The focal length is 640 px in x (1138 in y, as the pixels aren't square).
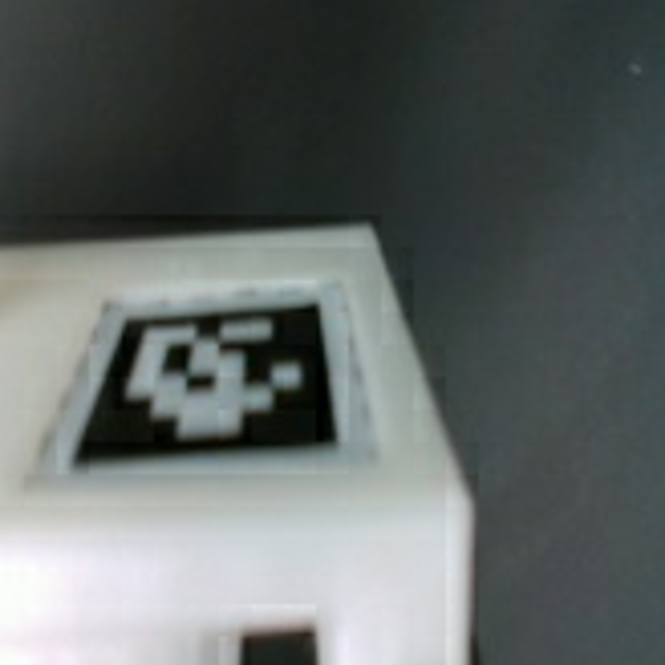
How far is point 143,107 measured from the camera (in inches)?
4.89

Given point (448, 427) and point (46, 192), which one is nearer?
point (46, 192)

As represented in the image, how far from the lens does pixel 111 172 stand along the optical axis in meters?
0.126

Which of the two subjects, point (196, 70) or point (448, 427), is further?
point (448, 427)

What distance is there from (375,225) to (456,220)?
0.017m

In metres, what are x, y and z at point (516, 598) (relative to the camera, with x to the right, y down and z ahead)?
(0.044, 0.036, 0.156)

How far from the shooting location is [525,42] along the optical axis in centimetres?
13.1

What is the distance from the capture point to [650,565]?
15.8 centimetres

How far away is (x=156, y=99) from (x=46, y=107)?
0.83 inches

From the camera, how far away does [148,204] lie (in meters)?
0.128

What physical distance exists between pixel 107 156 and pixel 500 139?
80mm

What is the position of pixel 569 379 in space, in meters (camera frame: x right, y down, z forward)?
(0.052, 0.006, 0.146)

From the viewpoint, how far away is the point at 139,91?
0.406ft

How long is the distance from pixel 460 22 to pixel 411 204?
2.2cm

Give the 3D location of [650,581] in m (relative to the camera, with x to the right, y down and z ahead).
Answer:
(0.076, 0.034, 0.159)

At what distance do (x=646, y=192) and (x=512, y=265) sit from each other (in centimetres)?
2.9

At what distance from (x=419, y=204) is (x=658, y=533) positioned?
7.5 centimetres

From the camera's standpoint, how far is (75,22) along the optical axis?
0.393 ft

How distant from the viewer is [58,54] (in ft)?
0.396

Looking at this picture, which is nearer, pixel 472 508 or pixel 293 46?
pixel 293 46

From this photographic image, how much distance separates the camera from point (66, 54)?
0.396 ft
